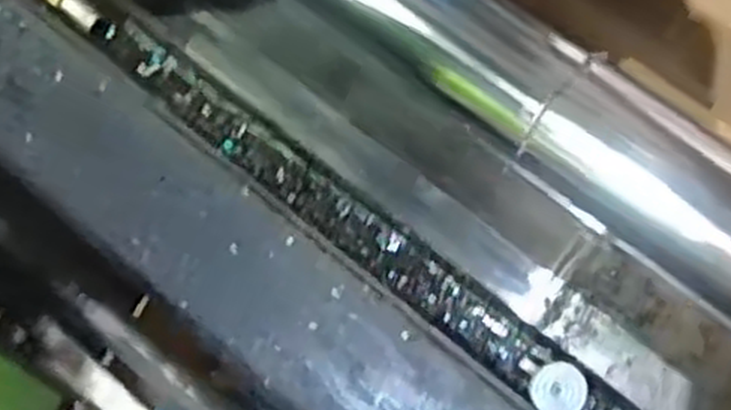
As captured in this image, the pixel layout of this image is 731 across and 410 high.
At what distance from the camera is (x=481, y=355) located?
531mm

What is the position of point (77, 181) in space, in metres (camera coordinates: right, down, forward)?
(-0.175, -0.014, 0.589)

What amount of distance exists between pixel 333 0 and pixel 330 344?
8.01 inches

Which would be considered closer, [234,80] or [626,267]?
[626,267]

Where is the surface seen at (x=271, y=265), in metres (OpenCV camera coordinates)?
(-0.055, 0.036, 0.563)

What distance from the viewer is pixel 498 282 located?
1.772 ft

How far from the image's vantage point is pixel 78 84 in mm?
616

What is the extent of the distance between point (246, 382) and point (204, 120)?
0.168 m

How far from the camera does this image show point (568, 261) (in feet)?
1.767

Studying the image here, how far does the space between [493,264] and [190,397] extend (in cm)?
18.8

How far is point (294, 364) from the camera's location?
538 millimetres

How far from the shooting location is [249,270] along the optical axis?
56.4 cm

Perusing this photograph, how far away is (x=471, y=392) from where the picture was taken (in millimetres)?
525

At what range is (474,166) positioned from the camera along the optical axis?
1.840 ft

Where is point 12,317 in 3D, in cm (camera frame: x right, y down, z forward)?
(-16.5, 5.3, 45.7)

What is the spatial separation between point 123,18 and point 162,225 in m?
0.147

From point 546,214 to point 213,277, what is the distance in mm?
198

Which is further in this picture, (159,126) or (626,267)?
(159,126)

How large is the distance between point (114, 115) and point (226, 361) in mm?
174

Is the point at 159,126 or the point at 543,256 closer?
the point at 543,256

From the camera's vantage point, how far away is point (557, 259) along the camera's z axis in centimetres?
54.0
